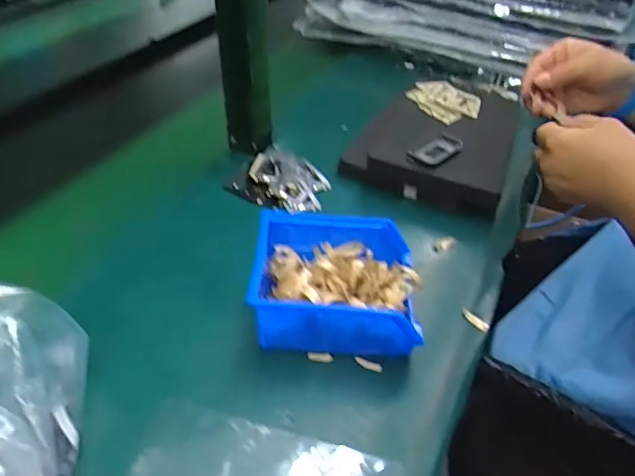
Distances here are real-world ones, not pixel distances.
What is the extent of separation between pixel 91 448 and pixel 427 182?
0.418m

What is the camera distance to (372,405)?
15.18 inches

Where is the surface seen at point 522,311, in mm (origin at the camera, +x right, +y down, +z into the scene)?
(282, 101, 682)

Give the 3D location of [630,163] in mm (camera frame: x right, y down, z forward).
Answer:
(271, -65, 430)

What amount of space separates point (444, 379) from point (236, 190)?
313mm

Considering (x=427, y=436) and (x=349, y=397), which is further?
(x=349, y=397)

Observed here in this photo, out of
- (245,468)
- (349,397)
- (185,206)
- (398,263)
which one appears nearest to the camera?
(245,468)

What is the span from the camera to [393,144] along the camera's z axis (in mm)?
599

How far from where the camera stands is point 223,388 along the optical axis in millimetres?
394

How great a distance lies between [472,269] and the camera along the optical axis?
52.1cm

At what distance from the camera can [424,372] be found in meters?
0.408

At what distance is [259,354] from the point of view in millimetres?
420

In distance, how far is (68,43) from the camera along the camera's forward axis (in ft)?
3.331

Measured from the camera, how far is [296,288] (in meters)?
0.399

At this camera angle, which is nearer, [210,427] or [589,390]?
[210,427]

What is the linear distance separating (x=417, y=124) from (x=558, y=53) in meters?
0.171

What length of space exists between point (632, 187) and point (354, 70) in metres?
0.616

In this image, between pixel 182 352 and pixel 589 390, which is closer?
pixel 182 352

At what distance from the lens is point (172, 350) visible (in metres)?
0.411

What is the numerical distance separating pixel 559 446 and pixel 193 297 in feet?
1.578

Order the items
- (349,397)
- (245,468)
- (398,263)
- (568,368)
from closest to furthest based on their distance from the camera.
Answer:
(245,468), (349,397), (398,263), (568,368)

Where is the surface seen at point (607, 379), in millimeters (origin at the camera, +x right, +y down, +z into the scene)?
(339, 166, 579)

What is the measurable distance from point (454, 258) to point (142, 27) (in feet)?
3.065
